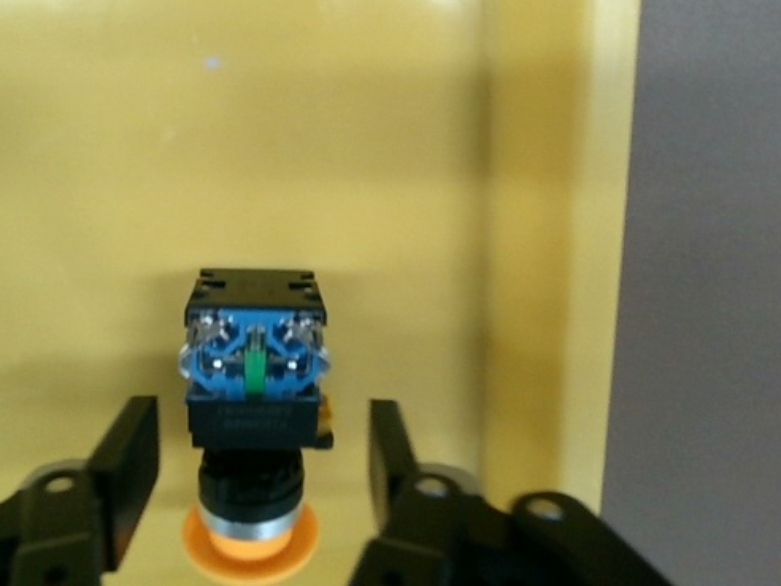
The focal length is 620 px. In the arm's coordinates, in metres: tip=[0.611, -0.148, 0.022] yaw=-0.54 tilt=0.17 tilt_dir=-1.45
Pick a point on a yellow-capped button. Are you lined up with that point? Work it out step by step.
Yellow-capped button: at (253, 380)
Where the gripper would land: (266, 431)
Gap right in the picture: about -0.002 m
Gap up in the picture: about 0.020 m
Picture right, in the arm's axes = (cos(yaw), sin(yaw)) = (cos(-0.54), sin(-0.54)) = (0.858, -0.514)
Picture up, in the arm's axes = (-sin(yaw), cos(yaw)) = (0.514, 0.858)
Move = gap right * picture right + gap up * picture up = -0.002 * (0.858, -0.514) + 0.020 * (0.514, 0.858) = (0.009, 0.018) m
Target = tip + move = (0.611, -0.148) + (0.009, 0.018) = (0.620, -0.130) m
Distance to move = sqrt(0.009^2 + 0.018^2) = 0.02012 m
Lined up (within 0.02 m)? 0.02012 >= 0.02, so no
